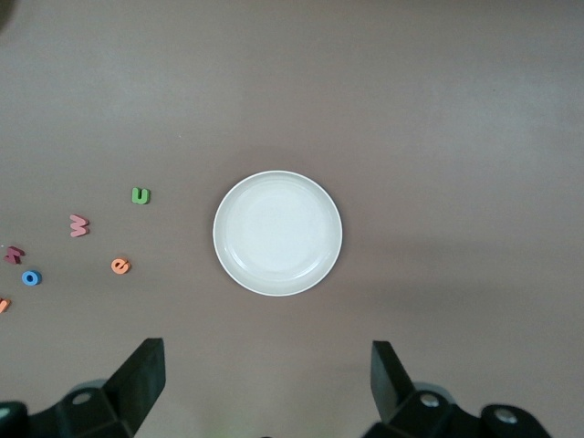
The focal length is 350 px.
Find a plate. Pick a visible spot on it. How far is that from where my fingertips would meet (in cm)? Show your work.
Where the fingertips would meet: at (271, 348), depth ≈ 16.4 cm
Plate: at (276, 227), depth ≈ 56.1 cm
Forward = object depth - fingertip depth = 56.1 - 16.4 = 39.7 cm
Right of the fingertips ≈ -1.7 cm
Down from the fingertips ≈ -4.8 cm
Straight-line distance = sqrt(forward^2 + right^2 + down^2) = sqrt(39.7^2 + (-1.7)^2 + (-4.8)^2) = 40.0 cm
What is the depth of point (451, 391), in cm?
62.0
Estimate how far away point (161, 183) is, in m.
0.55
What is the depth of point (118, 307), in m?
0.59
